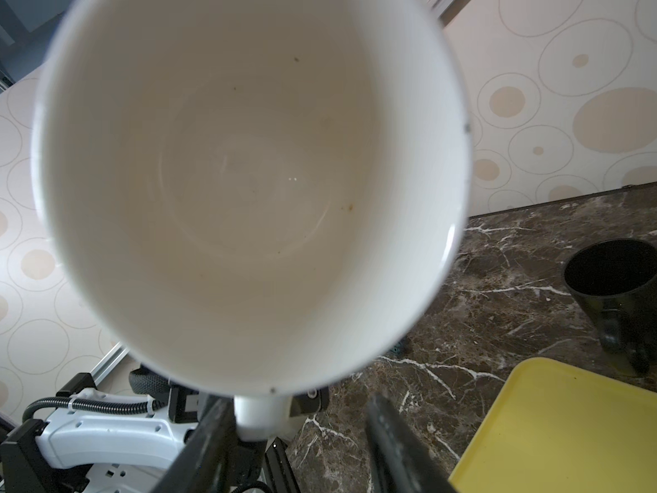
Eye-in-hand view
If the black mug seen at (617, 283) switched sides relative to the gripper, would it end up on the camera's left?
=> yes
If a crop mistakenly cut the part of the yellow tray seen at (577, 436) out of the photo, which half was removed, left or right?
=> right
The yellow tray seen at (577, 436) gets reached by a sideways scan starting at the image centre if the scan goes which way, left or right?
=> right
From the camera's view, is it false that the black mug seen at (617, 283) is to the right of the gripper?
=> no
